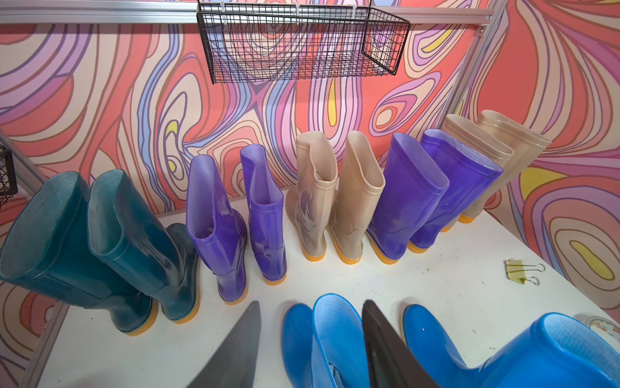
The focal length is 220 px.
- how far sideways is the glossy beige rubber boot at 308,201 from the tool tip
- Left by 4 millimeters.
- Project the fingertip-to-purple boot at 216,225 vector onto the approach axis: how long is it?
- Approx. 174 millimeters.
- Would the glossy beige rubber boot at 308,201 remain out ahead of the end effector after it moves 500 millimeters forward? Write 1 for yes and 0 for no.
- 0
- lateral offset of the purple boot at 216,225 from the gripper fingers?
- Left by 125 millimeters.
